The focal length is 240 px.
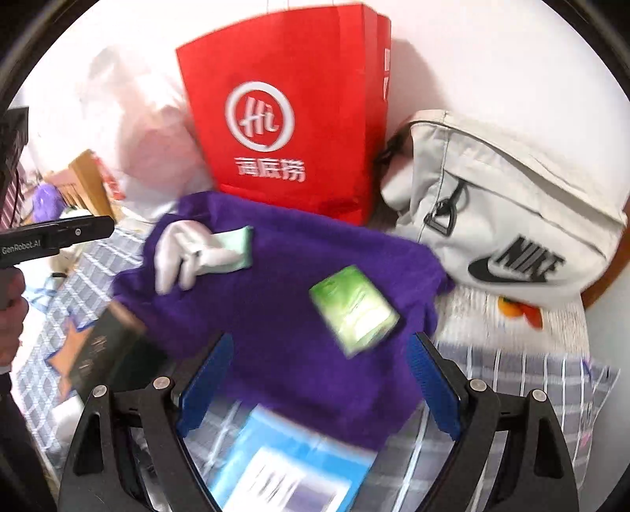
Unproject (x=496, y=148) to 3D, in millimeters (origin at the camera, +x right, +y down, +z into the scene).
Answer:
(161, -109, 158)

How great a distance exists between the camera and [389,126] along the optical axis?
0.913 ft

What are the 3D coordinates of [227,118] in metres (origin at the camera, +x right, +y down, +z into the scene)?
(-0.107, -0.173, 0.227)

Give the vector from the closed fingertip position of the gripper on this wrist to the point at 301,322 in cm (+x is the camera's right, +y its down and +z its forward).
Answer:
(-2.0, 1.8, 11.0)

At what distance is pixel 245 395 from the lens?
6.65 inches

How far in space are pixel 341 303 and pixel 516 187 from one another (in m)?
0.208

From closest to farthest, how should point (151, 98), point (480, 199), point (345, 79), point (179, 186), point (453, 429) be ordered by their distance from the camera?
1. point (453, 429)
2. point (345, 79)
3. point (480, 199)
4. point (151, 98)
5. point (179, 186)

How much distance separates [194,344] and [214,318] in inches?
1.52

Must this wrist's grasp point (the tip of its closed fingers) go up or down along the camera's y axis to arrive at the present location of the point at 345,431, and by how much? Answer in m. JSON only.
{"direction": "down", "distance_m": 0.081}

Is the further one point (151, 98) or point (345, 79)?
point (151, 98)

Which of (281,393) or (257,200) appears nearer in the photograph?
(281,393)

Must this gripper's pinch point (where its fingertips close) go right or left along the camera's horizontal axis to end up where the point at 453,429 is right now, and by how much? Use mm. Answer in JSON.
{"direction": "right", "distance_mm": 43}

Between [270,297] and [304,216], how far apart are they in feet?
0.350

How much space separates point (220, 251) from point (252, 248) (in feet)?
0.155

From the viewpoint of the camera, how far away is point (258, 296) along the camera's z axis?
0.261m

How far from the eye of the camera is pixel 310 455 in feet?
0.390

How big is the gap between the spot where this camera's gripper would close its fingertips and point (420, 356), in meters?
0.055

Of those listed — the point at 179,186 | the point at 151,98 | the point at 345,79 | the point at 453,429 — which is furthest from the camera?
the point at 179,186

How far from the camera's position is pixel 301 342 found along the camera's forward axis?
0.742 ft

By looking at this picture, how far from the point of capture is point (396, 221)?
0.319 meters

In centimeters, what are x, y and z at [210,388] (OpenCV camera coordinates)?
(-4.3, 4.6, 7.9)

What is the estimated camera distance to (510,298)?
231mm

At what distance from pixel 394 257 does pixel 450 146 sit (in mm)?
132

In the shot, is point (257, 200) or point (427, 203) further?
point (257, 200)

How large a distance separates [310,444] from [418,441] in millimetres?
107

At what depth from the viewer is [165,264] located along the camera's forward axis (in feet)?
0.824

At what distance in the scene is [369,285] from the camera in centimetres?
22.9
